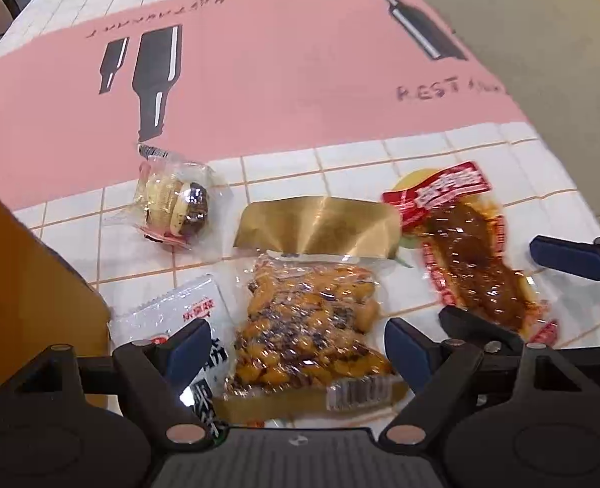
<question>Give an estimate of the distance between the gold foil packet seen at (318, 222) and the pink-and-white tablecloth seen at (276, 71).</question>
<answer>0.159 meters</answer>
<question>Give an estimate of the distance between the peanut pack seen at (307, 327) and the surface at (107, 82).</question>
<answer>0.275 meters</answer>
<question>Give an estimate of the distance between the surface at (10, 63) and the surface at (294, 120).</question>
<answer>0.382 meters</answer>
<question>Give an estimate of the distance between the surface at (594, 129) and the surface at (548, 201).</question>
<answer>0.153 meters</answer>
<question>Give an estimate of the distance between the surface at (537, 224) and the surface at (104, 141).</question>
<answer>0.308 meters</answer>
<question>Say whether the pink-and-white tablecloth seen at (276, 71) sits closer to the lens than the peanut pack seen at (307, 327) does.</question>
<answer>No</answer>
